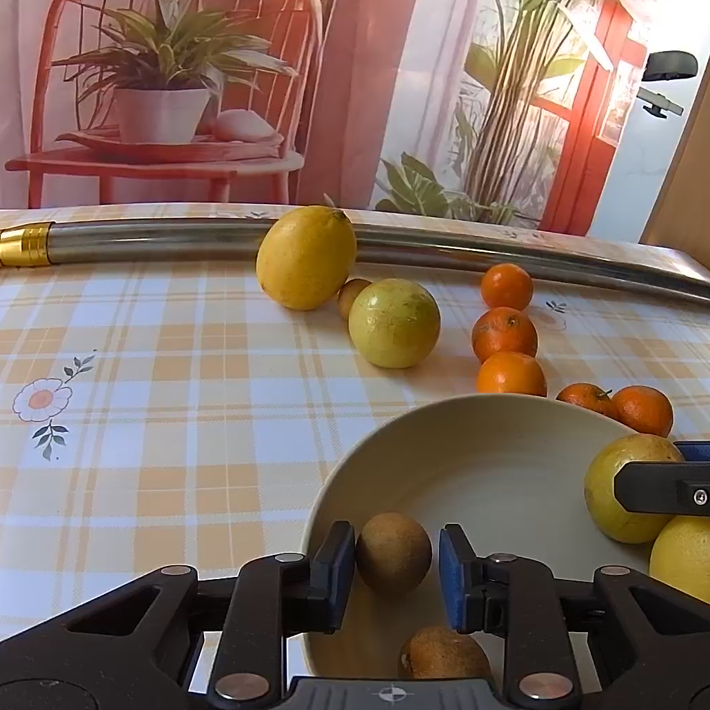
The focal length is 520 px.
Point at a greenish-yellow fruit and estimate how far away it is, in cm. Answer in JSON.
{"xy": [309, 252], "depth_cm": 26.4}
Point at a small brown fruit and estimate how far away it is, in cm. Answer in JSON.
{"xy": [431, 653], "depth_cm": 12.9}
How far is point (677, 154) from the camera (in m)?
0.607
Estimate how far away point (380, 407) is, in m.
0.251
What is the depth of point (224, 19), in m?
0.510
